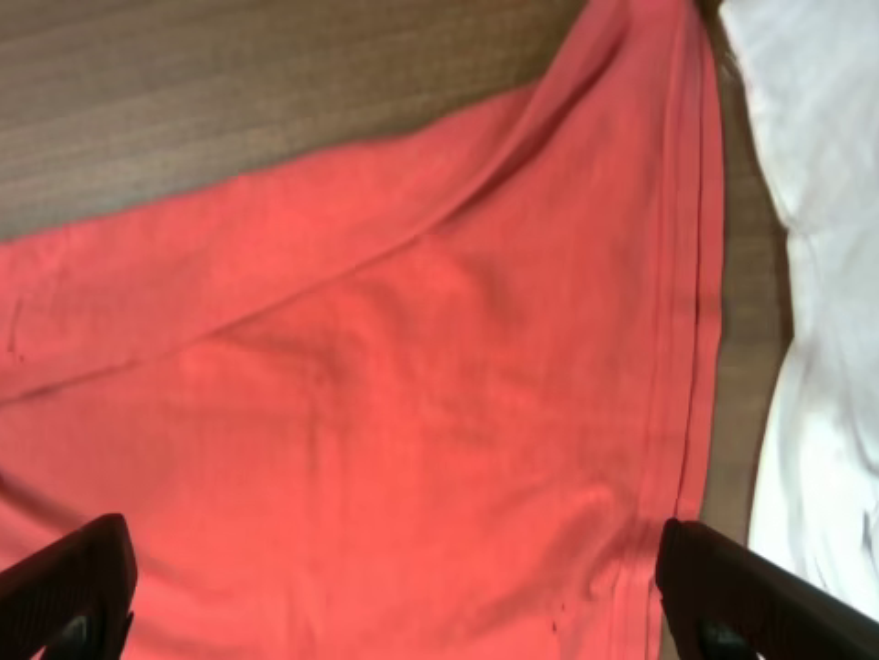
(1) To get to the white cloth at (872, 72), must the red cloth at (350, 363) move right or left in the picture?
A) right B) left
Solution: A
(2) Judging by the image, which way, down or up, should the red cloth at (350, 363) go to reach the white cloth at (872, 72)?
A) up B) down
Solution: A
